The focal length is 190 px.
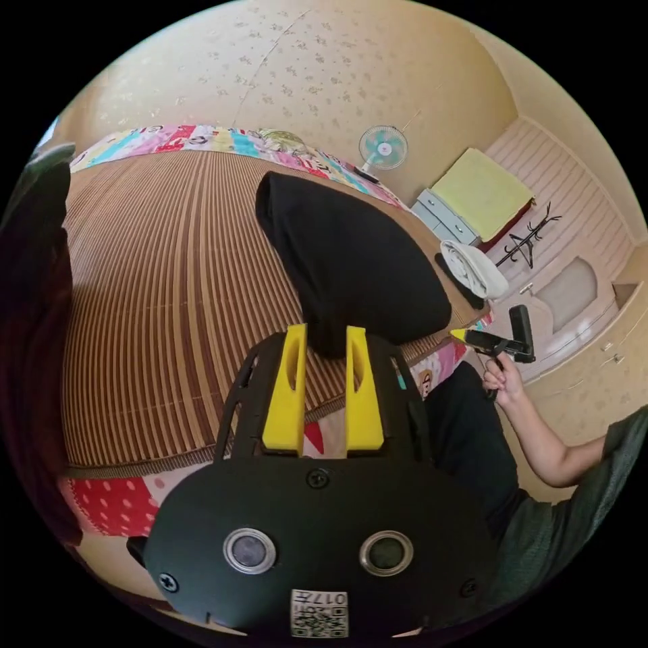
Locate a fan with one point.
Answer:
(383,147)

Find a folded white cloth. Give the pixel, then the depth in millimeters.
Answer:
(472,268), 637 millimeters

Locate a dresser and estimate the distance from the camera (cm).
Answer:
(445, 216), 170.4 cm

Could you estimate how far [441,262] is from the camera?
76.1 centimetres

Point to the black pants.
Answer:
(351, 263)

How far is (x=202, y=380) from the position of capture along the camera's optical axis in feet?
0.489

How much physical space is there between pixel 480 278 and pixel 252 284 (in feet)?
2.763

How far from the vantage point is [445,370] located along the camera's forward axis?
367 mm

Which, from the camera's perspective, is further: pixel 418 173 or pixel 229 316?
pixel 418 173

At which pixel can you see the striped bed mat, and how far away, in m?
(169,283), 0.172 m

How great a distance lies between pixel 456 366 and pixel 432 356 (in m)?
0.185

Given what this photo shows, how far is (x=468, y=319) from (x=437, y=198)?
2.021 metres

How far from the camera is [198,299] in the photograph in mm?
183

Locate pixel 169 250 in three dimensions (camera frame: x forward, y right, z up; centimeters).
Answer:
(19.0, -21.5, 10.7)

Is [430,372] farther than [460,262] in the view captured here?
No

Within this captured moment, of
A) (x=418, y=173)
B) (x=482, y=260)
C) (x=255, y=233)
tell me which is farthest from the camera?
(x=418, y=173)

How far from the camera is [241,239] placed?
0.861 feet

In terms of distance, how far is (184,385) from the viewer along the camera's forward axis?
0.139m

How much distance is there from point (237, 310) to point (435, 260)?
0.869m

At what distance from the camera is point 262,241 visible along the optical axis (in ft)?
0.916

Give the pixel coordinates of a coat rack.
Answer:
(526, 244)

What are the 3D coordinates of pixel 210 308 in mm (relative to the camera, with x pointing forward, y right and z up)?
(186, -129, 23)

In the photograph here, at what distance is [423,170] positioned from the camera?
1538 mm
